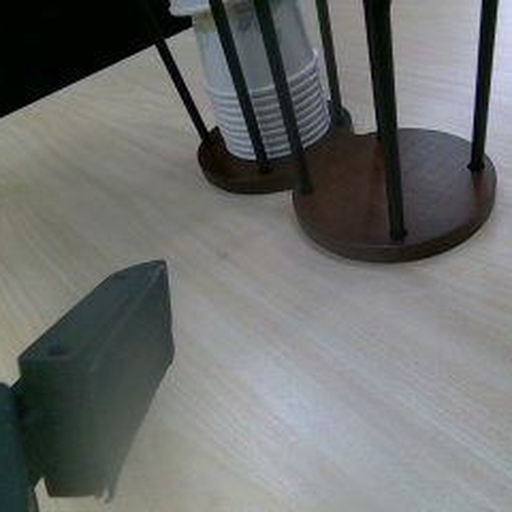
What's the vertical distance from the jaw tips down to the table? The tips are 0.075m up.
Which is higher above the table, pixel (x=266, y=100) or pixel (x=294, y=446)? Pixel (x=266, y=100) is higher.
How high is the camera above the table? The camera is at 0.156m.
